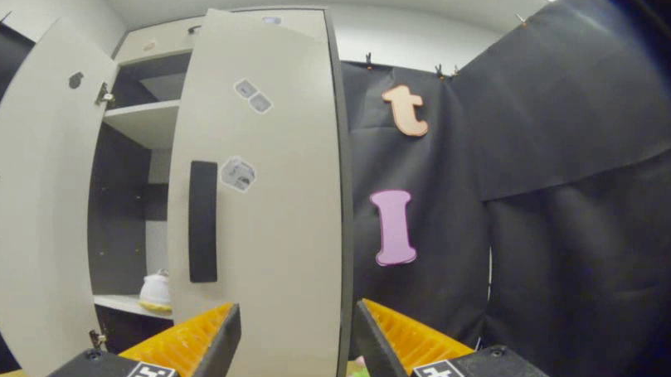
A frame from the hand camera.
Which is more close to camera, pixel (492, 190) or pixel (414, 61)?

pixel (492, 190)

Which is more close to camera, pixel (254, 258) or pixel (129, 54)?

pixel (254, 258)

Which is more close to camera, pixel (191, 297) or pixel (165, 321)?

pixel (191, 297)

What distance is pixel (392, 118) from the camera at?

approximately 41.5 inches

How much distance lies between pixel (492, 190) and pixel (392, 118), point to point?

approximately 20.8 inches

